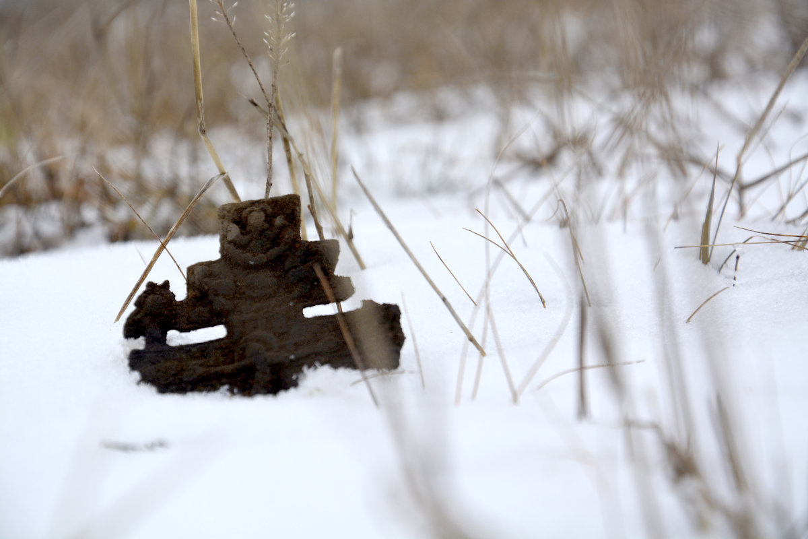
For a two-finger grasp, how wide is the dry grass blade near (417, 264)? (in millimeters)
2 millimeters
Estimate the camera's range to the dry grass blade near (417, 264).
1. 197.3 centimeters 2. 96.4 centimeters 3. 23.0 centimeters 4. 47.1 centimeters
3.
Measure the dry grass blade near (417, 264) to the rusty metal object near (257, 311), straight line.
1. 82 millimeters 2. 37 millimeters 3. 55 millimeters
3.
